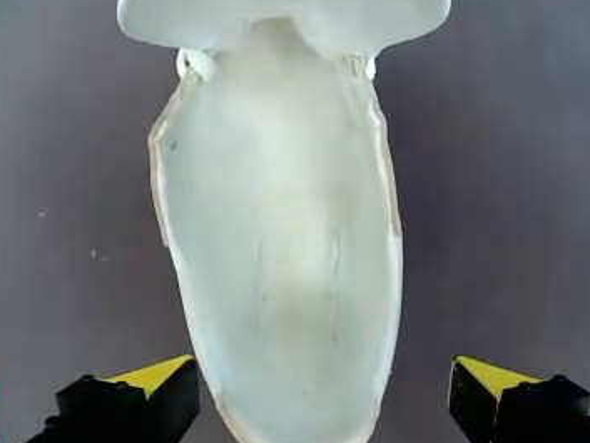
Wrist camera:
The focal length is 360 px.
1. Tell me the distance between the camera and pixel [493, 84]. (in m)
0.230
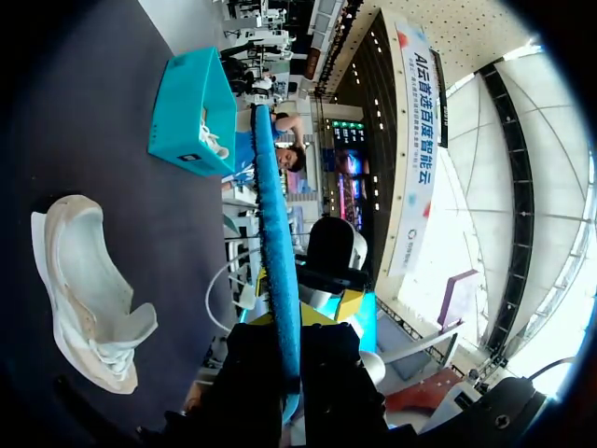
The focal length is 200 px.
2. Tell me the distance between the camera and pixel [385, 119]. (in m)
5.377
